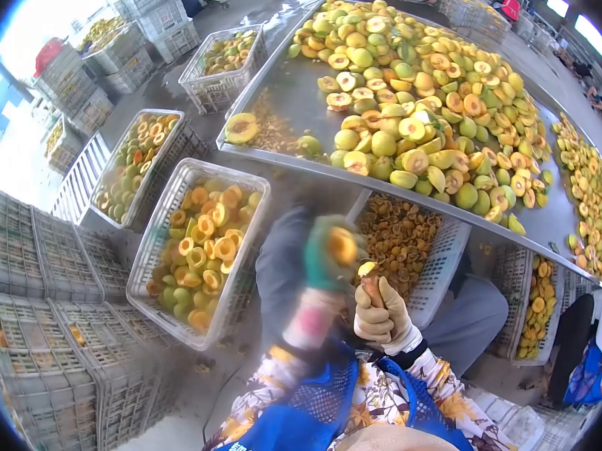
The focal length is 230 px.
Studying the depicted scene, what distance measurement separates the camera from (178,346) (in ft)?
2.298

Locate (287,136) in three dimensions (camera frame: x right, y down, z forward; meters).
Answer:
(-0.033, -0.216, 0.530)

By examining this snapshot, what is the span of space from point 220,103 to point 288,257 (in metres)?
1.011

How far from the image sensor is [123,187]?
73.8 centimetres

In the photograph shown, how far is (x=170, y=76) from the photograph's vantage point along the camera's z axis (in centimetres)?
135.4

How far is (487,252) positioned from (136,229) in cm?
155.4

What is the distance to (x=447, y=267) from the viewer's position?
0.593m

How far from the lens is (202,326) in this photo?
0.639m

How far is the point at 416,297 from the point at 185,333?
0.746 metres

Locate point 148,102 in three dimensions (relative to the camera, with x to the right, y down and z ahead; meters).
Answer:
(-1.165, -0.945, 1.299)

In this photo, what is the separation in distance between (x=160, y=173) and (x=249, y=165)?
41.9 cm

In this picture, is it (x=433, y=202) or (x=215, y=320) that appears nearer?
(x=433, y=202)

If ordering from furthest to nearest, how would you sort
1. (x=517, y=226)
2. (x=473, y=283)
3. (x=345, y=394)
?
1. (x=473, y=283)
2. (x=517, y=226)
3. (x=345, y=394)

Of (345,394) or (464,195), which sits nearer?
(345,394)

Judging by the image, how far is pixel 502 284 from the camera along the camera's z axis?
0.710 m

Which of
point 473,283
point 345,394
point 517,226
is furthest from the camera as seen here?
point 473,283

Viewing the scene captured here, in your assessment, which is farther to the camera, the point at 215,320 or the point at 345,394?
the point at 215,320

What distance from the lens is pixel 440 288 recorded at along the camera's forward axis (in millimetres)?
566

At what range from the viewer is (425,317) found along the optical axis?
0.547 meters

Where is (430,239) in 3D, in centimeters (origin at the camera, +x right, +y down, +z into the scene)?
(52.1, 5.7, 82.5)

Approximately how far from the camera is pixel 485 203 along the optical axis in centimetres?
45.7

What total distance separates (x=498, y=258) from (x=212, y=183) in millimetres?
1273

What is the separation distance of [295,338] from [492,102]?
0.906 metres
